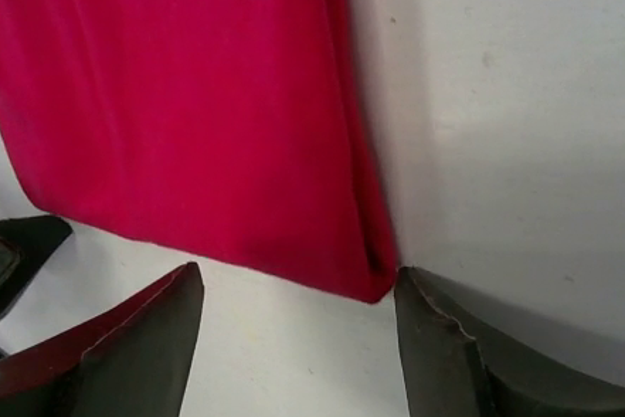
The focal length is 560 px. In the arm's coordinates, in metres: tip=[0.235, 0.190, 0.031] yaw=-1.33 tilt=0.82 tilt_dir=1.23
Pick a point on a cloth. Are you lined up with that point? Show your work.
Cloth: at (149, 20)
Where the gripper would land if lowered vertically: (326, 265)
Gap right in the image ≈ -0.072 m
Gap up in the image ≈ 0.060 m
Image right, in the arm's axes = (cos(yaw), sin(yaw)) = (cos(-1.33), sin(-1.33)) = (0.238, -0.971)
Image up, in the arm's axes = (-sin(yaw), cos(yaw)) = (0.971, 0.238)
Move = gap right * image right + gap up * image up = -0.072 * (0.238, -0.971) + 0.060 * (0.971, 0.238) = (0.041, 0.084) m
Target = tip + move = (0.235, 0.190) + (0.041, 0.084) = (0.276, 0.274) m
Distance to move = sqrt(0.041^2 + 0.084^2) = 0.093 m
Lined up (within 0.02 m)? 0.093 >= 0.02, so no
